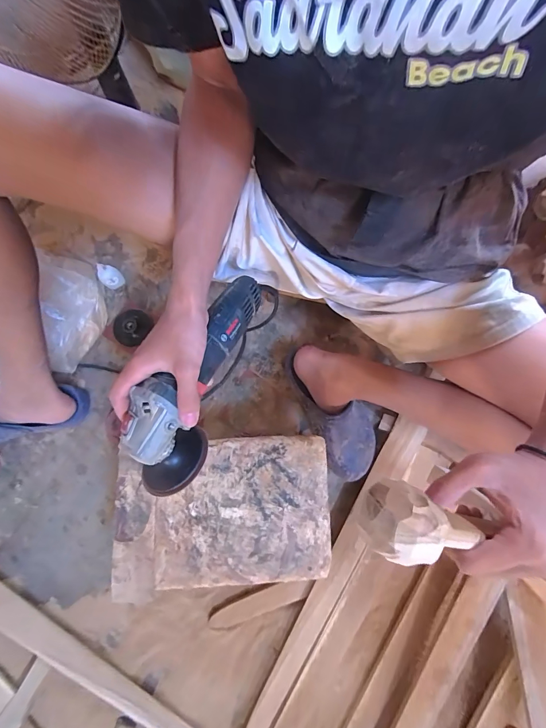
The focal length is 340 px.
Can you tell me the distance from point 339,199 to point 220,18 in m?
0.184

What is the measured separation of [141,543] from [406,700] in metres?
0.534

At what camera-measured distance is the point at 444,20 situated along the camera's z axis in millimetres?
180

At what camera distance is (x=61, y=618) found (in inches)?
24.66

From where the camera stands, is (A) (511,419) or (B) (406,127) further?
(A) (511,419)

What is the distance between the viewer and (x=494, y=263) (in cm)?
42.1

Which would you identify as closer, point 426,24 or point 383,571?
point 426,24

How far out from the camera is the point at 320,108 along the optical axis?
248 millimetres

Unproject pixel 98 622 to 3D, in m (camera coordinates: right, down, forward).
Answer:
(-0.319, 0.475, 0.621)

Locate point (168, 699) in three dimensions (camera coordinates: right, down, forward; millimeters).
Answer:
(-186, 596, 603)

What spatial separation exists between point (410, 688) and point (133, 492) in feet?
1.923

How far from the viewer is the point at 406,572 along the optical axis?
2.178 ft

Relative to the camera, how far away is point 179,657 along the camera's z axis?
0.619 m

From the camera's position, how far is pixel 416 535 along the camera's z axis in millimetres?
218

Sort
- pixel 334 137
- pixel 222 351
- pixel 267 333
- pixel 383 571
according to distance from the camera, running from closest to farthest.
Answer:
pixel 334 137 < pixel 222 351 < pixel 383 571 < pixel 267 333

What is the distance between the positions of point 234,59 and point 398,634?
85.9 cm

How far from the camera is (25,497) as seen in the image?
26.56 inches

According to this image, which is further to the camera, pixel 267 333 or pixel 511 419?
pixel 267 333

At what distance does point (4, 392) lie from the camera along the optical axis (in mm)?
598

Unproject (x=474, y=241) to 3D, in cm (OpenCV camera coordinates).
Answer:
(23.8, -14.5, 40.0)

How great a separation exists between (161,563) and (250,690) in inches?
13.15

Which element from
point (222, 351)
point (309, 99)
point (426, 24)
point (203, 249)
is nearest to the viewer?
point (426, 24)

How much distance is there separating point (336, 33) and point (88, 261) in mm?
728
